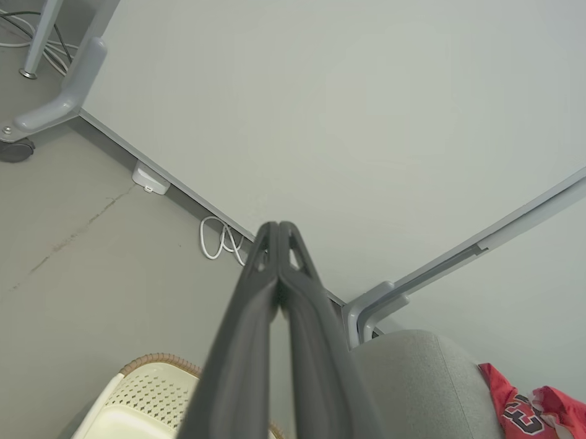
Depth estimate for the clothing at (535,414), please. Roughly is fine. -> 0.50 meters.
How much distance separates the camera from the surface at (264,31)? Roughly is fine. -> 0.58 meters.
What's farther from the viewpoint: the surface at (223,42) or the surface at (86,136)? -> The surface at (86,136).
